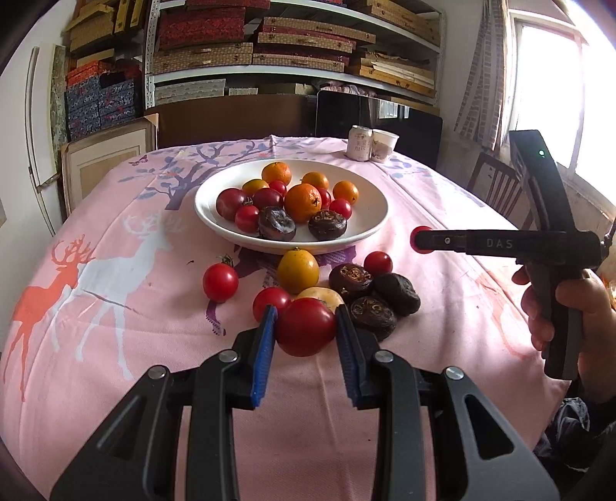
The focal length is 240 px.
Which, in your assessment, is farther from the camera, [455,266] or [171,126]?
[171,126]

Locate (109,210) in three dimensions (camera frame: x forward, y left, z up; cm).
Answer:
(28.7, 32.1, 7.1)

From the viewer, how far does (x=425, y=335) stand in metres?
0.180

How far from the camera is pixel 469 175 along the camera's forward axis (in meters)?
1.290

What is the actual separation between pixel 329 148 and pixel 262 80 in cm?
89.1

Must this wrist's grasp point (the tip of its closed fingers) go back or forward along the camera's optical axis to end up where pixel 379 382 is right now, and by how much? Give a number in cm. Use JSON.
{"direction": "back", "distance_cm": 6.5}

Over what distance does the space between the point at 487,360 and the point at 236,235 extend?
0.854ft

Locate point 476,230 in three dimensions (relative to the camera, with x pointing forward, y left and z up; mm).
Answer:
(140, -125, 17)

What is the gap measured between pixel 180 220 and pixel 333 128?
3.801 feet

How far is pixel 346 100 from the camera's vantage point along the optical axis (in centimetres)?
110.5

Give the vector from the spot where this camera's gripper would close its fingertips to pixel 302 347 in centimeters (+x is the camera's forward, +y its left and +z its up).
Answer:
(-2.4, 0.1, -0.9)

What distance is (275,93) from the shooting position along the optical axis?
1.137 m

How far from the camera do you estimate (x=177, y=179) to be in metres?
0.400

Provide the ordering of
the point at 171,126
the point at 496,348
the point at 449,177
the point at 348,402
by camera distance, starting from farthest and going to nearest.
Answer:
1. the point at 449,177
2. the point at 171,126
3. the point at 496,348
4. the point at 348,402

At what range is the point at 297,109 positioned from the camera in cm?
114.9

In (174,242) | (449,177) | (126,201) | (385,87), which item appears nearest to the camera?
(174,242)

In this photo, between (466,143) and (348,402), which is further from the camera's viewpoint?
(466,143)

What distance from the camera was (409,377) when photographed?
6.1 centimetres

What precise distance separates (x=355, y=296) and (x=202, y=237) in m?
0.185

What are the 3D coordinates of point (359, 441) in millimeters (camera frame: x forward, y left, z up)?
(109, -33, -115)

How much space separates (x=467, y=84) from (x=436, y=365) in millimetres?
1859

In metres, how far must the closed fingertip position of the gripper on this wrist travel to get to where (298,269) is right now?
0.067

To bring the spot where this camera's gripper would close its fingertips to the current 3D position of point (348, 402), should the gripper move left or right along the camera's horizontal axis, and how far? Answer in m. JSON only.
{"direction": "right", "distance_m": 0.029}

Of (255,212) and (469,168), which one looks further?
(469,168)

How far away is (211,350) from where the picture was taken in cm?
15.6

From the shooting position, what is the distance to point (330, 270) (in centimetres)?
24.1

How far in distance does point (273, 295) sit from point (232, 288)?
0.039m
